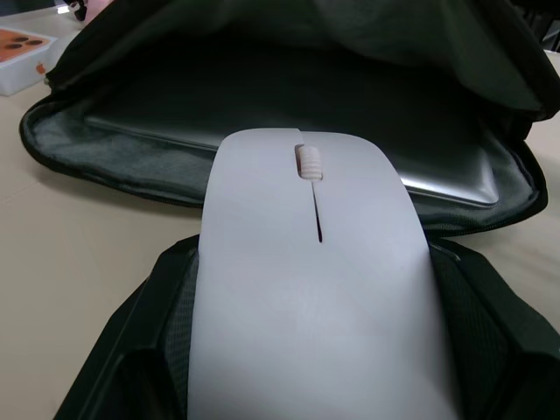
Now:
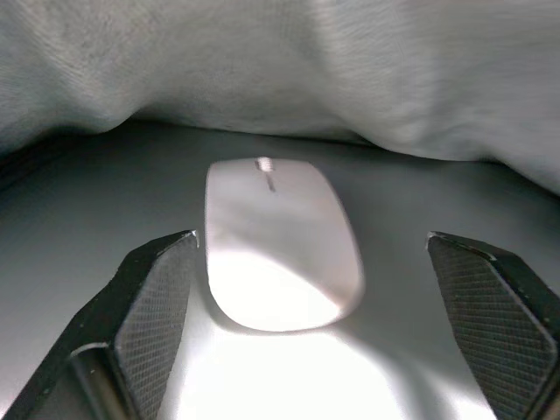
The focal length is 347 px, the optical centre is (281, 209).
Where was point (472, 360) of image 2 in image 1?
on the gripper
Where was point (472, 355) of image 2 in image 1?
on the gripper
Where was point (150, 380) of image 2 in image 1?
on the gripper
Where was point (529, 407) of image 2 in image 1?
on the gripper
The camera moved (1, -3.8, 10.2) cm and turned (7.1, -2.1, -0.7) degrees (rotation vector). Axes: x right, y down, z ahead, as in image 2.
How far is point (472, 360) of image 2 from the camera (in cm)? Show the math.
Match in image 1: it moves with the camera, so can't triangulate
Estimated depth: about 8.0 cm
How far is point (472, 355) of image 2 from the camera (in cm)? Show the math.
Match in image 1: it moves with the camera, so can't triangulate
Estimated depth: about 8.0 cm
